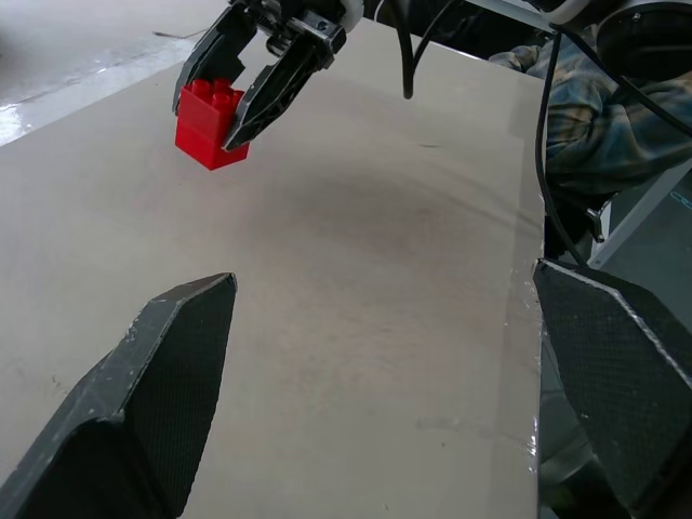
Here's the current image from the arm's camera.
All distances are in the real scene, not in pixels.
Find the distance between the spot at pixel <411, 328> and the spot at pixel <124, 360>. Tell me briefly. About 18.0 cm apart.
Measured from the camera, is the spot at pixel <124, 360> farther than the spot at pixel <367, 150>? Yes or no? No.
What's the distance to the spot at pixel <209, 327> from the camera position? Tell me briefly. 8.4 cm, roughly.
